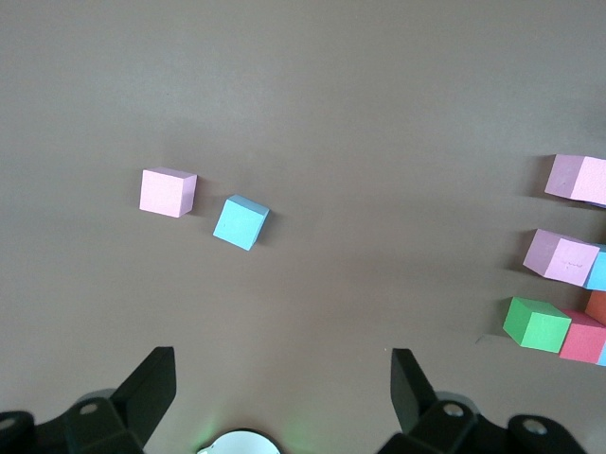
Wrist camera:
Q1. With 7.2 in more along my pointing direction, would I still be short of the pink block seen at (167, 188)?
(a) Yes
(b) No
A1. (a)

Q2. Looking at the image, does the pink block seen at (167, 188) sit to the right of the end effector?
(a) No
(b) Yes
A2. (a)

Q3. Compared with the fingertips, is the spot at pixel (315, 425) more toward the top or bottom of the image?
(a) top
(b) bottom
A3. (b)

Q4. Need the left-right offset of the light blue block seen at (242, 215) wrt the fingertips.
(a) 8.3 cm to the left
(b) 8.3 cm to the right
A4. (a)

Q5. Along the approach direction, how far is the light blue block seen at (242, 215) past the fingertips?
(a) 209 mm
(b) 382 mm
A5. (b)

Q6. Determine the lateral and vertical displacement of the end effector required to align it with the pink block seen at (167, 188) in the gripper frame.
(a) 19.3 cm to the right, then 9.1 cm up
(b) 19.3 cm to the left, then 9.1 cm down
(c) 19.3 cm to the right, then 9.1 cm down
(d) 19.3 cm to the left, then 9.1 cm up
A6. (d)

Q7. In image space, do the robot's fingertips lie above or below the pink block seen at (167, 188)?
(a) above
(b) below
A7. (b)

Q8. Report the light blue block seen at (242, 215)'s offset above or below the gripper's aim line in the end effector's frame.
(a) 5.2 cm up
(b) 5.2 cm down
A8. (a)

